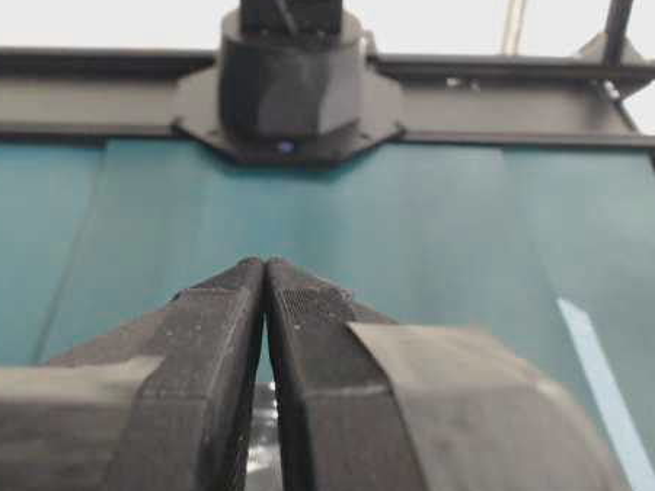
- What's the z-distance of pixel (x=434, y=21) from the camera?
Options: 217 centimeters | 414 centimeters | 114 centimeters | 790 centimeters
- 114 centimeters
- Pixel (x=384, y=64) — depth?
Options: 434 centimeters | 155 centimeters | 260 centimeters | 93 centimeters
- 93 centimeters
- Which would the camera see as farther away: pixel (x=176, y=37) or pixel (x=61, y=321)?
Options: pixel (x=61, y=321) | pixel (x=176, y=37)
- pixel (x=176, y=37)
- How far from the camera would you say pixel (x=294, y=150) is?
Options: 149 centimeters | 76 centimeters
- 76 centimeters
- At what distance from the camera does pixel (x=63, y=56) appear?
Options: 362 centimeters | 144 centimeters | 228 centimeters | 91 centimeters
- 91 centimeters
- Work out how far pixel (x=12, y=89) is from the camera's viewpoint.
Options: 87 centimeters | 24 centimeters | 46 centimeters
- 87 centimeters
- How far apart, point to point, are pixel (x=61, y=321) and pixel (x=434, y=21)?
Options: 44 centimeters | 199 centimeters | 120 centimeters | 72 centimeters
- 72 centimeters
